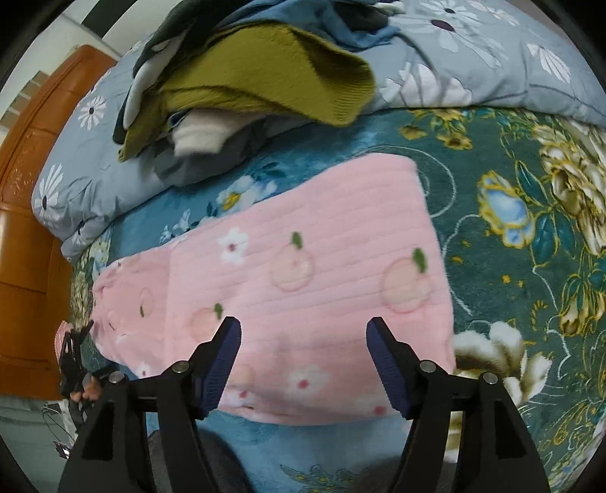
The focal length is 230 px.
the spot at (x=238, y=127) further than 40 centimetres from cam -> No.
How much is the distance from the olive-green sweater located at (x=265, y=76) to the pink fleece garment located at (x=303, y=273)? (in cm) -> 20.4 centimetres.
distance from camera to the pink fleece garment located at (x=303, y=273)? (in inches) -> 7.4 inches.
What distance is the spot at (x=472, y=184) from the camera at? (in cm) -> 18.7 centimetres.
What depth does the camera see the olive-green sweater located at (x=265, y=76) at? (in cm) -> 18.3 centimetres.
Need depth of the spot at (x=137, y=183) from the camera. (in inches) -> 14.3 inches.
